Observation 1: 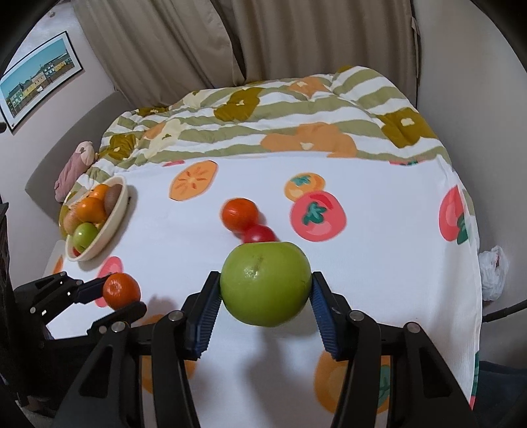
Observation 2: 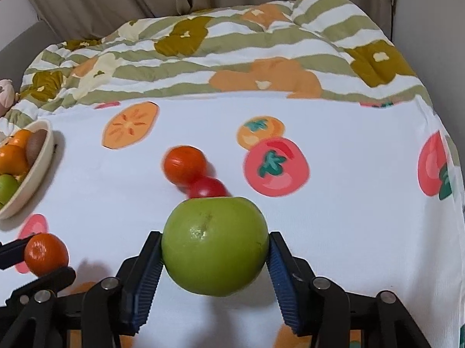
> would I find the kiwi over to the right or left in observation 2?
Left
